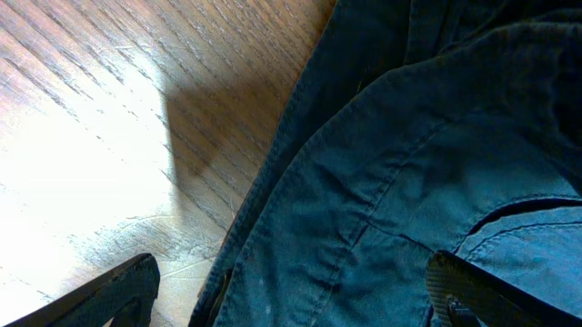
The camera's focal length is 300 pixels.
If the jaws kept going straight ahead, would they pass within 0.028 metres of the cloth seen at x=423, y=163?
Nope.
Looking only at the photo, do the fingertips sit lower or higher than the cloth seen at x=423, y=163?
Lower.
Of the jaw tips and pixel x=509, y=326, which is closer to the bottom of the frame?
Pixel x=509, y=326.
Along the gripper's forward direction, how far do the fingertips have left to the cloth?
Approx. 0.052 metres.
